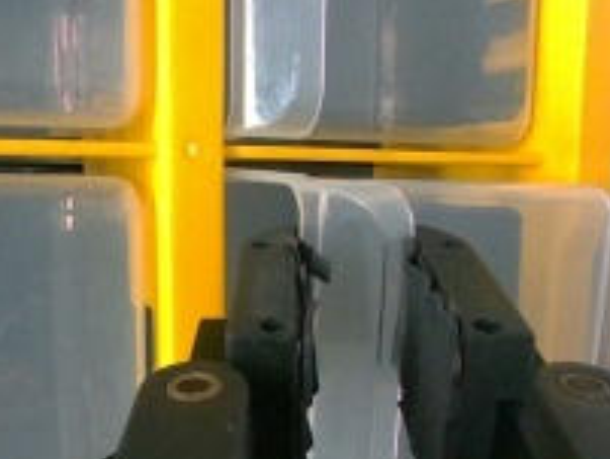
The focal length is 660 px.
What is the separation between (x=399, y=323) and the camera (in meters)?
0.098

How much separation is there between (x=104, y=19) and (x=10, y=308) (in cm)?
5.1

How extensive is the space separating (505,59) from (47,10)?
100mm

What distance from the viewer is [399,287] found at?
9.8 cm

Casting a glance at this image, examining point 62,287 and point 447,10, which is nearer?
point 62,287

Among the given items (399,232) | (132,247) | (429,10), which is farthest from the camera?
(429,10)

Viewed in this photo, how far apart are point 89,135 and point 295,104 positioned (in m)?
0.036

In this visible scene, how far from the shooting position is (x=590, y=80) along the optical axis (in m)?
0.154

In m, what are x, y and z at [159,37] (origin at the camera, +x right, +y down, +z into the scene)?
(-0.025, -0.032, 0.113)

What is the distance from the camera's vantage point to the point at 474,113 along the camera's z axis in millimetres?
152

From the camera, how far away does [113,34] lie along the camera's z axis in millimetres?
112

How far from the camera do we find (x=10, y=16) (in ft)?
0.343

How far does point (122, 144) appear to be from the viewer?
0.113 metres

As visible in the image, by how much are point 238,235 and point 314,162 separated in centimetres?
2.8

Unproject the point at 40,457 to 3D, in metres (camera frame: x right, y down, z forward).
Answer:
(-0.045, 0.039, 0.108)

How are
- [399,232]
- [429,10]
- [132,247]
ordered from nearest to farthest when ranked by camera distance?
[399,232] < [132,247] < [429,10]

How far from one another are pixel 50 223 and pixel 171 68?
0.034 meters

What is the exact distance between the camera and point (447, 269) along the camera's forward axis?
0.090m

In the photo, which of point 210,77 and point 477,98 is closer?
point 210,77

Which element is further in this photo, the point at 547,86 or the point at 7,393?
the point at 547,86

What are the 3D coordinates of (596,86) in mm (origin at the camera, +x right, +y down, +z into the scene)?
(67, -33, 155)

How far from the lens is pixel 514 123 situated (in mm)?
159

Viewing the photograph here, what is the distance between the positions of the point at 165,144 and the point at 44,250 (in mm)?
28
